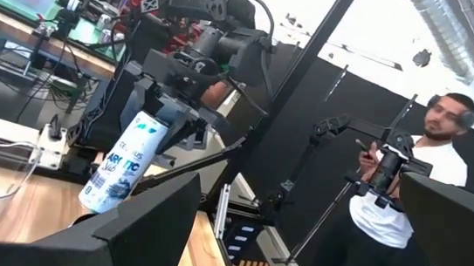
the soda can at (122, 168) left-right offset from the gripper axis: 23.3 centimeters left
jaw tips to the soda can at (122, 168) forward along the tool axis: 26.3 centimeters
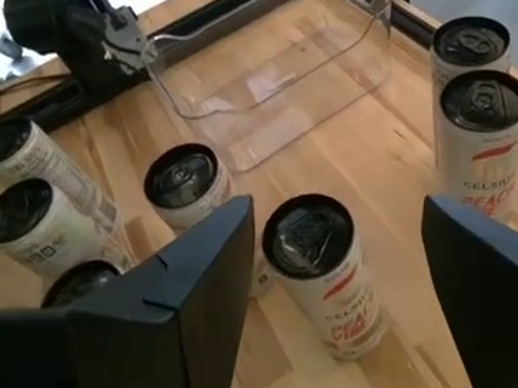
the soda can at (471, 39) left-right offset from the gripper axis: 11.4 centimeters right
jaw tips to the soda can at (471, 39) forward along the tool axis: 24.5 centimeters
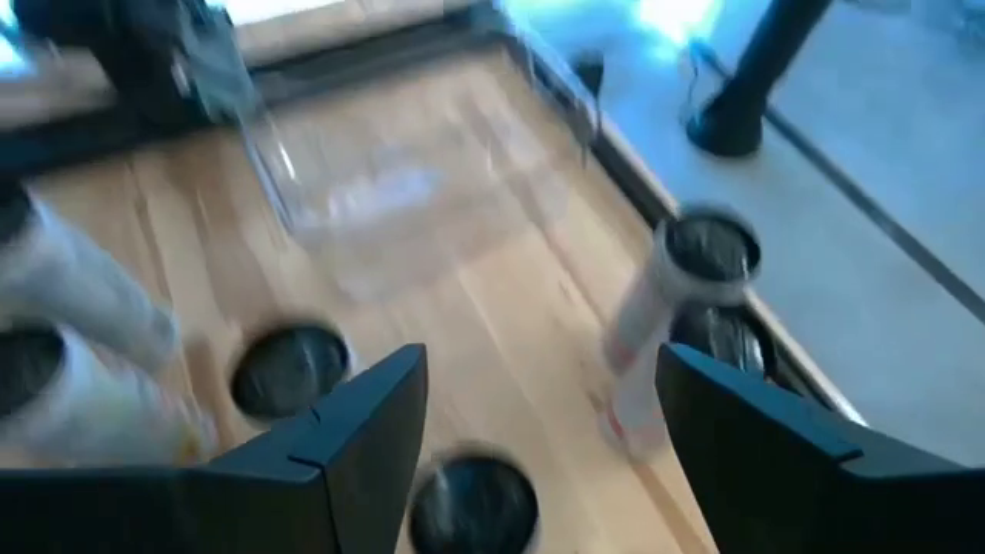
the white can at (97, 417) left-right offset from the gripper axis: 20.9 centimeters left
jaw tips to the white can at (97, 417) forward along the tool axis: 10.6 centimeters
